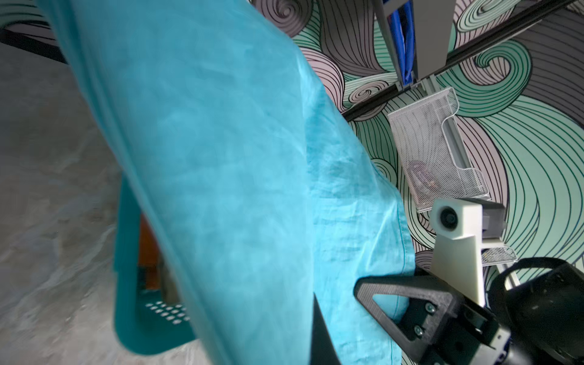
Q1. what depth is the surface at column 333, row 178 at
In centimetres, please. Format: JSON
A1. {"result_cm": 16}

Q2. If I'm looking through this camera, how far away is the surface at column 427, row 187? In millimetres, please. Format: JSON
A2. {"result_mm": 555}

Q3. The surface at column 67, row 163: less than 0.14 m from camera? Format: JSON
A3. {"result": false}

